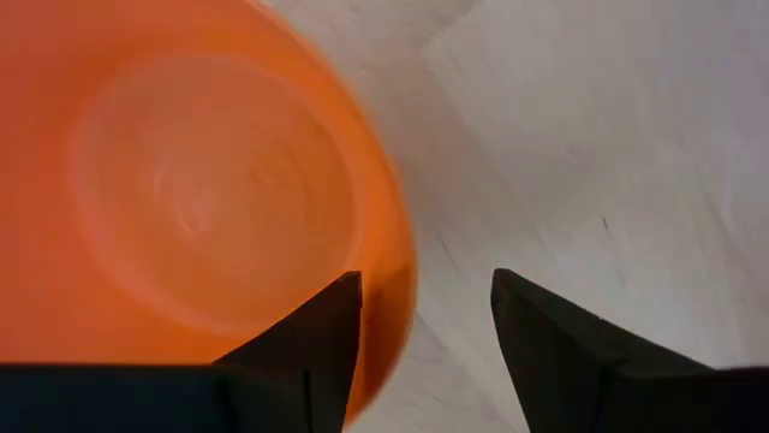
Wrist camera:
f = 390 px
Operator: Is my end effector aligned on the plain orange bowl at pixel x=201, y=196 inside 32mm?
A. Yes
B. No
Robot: B.
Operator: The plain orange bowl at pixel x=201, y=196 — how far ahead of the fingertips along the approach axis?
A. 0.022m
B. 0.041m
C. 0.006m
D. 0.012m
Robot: A.
